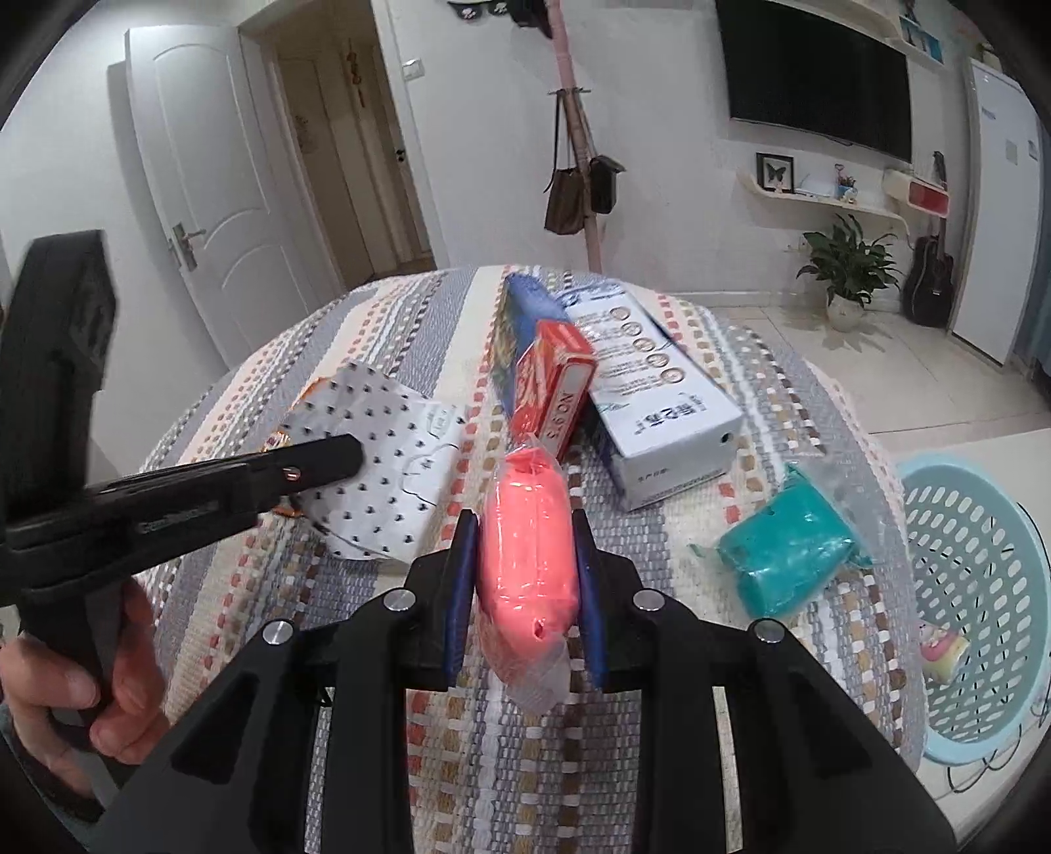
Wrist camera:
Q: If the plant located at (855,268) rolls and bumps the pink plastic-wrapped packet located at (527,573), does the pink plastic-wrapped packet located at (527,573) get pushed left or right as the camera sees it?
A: left
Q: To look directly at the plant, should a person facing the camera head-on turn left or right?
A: left
